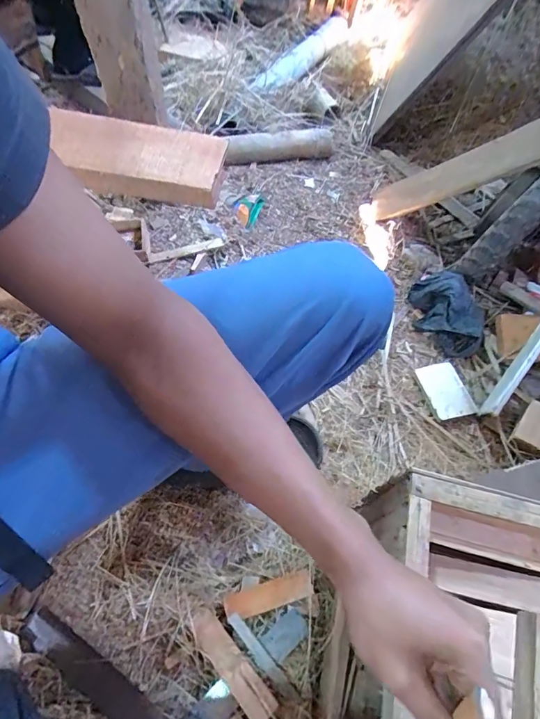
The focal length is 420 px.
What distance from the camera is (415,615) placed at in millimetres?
273

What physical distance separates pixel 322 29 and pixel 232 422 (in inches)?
66.62

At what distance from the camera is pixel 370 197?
3.856 feet

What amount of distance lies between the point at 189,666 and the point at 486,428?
2.255ft

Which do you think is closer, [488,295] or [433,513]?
[433,513]

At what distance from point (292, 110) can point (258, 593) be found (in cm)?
130.6

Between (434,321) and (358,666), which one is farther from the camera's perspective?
(434,321)

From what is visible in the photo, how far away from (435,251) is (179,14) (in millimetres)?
1364

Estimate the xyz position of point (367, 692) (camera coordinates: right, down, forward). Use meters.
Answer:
(0.129, 0.439, 0.554)

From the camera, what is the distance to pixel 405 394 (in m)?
0.857

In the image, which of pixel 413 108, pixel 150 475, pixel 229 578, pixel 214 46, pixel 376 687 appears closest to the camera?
pixel 150 475

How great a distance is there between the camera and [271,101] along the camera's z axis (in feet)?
4.090

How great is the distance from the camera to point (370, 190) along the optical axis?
1.195 metres

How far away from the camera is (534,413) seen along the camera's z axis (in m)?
0.834

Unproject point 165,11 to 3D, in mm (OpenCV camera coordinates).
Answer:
(-403, -1341, 1622)

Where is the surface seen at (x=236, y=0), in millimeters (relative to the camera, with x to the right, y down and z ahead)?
(-124, -1345, 1576)

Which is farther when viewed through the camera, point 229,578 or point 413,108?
point 413,108

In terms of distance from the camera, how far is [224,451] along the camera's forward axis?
320 mm

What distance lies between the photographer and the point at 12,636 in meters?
0.574

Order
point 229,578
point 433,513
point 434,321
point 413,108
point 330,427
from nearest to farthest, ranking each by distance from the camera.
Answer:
point 433,513 → point 229,578 → point 330,427 → point 434,321 → point 413,108

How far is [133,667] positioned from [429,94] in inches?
59.96

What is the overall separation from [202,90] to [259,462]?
1293 millimetres

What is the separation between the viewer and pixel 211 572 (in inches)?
24.93
